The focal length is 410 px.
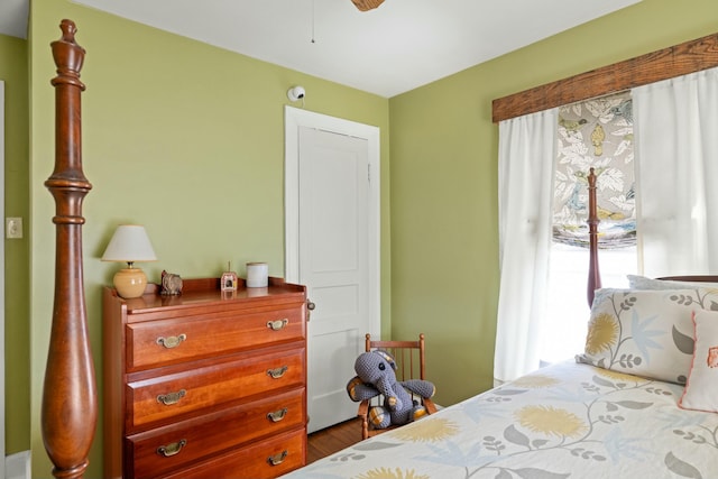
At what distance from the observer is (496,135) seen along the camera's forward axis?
105 inches

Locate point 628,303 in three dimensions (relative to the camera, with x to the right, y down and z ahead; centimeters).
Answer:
(106, 25, 161)

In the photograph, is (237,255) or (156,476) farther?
(237,255)

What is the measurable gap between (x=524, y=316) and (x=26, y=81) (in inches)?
123

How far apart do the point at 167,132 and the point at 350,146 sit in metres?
1.29

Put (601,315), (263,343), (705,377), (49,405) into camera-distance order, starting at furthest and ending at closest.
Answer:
(263,343) > (601,315) > (705,377) > (49,405)

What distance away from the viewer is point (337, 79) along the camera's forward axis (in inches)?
117

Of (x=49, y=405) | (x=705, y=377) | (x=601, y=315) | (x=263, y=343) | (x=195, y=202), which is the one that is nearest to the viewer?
(x=49, y=405)

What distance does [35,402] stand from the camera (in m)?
1.92

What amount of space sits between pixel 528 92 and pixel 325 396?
7.86 ft

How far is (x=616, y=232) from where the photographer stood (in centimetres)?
217

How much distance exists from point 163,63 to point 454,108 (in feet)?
6.13

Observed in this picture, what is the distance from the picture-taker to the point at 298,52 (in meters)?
2.56

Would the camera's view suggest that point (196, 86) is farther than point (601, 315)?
Yes

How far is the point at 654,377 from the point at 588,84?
152 centimetres

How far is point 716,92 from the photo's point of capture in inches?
72.1

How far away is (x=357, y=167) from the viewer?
3141 millimetres

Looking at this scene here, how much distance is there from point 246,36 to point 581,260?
230 cm

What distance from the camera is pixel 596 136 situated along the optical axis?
2.23m

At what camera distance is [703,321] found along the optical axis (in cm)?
134

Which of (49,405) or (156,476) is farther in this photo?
(156,476)

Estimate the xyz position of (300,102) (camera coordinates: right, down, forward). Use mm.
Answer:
(-406, -943, 2834)

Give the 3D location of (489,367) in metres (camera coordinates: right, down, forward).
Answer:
(0.85, 0.83, 2.68)
